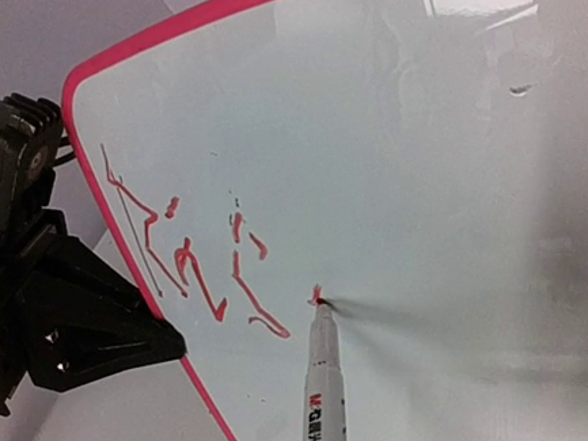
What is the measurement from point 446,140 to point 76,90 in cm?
13.2

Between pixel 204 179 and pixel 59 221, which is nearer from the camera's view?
pixel 204 179

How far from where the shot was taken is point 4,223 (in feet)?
0.558

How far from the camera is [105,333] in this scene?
214 mm

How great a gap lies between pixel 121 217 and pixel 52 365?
9.0 cm

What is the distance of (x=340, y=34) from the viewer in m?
0.102

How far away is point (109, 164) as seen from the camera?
0.558 feet

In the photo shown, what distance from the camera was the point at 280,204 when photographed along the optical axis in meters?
0.138

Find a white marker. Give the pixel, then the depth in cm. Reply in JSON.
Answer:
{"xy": [323, 413], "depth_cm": 10.2}

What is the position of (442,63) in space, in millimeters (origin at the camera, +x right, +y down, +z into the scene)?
(32, -35, 95)

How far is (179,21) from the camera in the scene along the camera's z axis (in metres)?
0.121

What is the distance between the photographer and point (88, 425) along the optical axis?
1.405 ft

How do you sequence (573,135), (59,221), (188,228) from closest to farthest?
1. (573,135)
2. (188,228)
3. (59,221)

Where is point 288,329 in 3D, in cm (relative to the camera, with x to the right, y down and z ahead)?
(-0.2, 3.9, 16.7)

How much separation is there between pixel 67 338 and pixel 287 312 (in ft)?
0.389

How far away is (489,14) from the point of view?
0.277ft

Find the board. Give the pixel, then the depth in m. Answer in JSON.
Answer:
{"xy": [515, 263], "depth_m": 0.111}

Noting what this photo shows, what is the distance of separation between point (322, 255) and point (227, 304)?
5.4cm

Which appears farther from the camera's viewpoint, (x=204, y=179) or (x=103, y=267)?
(x=103, y=267)
